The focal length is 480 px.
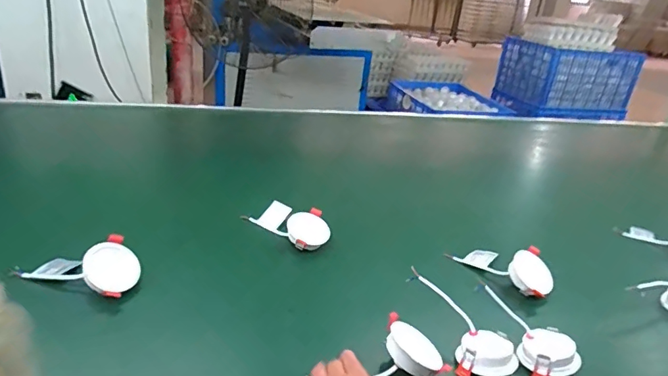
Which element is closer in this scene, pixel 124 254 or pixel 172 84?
pixel 124 254

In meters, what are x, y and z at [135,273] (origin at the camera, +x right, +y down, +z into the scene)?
(-0.268, 0.115, 0.645)

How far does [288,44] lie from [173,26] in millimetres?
668

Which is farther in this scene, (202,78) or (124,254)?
(202,78)

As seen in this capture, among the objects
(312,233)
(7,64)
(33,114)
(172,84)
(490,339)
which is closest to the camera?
(490,339)

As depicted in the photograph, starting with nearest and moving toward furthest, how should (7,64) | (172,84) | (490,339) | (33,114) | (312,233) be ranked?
(490,339) < (312,233) < (33,114) < (7,64) < (172,84)

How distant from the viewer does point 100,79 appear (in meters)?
2.301

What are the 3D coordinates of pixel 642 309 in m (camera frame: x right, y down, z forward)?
(0.505, 0.200, 0.786)

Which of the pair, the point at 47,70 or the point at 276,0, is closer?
the point at 47,70

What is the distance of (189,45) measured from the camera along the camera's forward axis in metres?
2.663

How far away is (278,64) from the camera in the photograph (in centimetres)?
249.7

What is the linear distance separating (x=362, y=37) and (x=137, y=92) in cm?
115.2

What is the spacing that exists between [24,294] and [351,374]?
1.440ft

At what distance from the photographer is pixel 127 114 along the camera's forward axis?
137.1 centimetres

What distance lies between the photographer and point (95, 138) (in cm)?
135.0

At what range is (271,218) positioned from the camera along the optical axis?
0.849 meters

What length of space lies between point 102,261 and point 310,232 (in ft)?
1.016

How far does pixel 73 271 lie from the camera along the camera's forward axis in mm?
657

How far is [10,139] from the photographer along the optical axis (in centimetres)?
123.7

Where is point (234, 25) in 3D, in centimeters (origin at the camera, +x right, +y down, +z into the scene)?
(-49.7, -81.2, 239.4)

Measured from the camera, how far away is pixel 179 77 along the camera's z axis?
8.965 ft

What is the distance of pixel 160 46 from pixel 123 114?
0.246 metres

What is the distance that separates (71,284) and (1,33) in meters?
1.944
